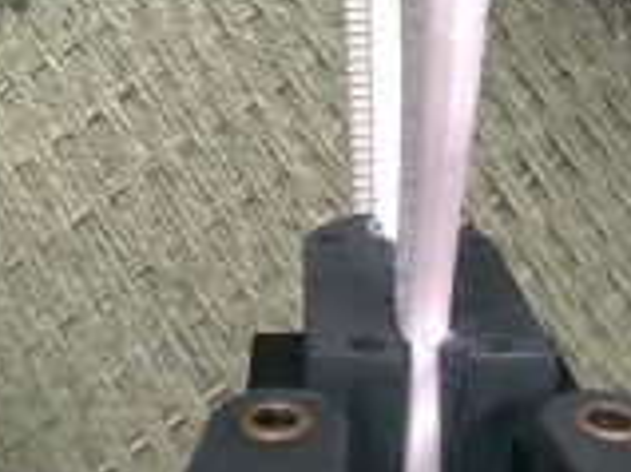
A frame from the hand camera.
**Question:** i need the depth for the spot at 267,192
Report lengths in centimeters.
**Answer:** 27.5

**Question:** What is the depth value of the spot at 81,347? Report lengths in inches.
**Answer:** 10.5

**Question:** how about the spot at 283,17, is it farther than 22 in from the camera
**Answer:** No.

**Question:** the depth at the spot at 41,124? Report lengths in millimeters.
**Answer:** 289

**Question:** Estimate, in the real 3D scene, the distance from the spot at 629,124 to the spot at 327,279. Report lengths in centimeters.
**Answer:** 20.1

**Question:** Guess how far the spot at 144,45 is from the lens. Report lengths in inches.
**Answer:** 11.5

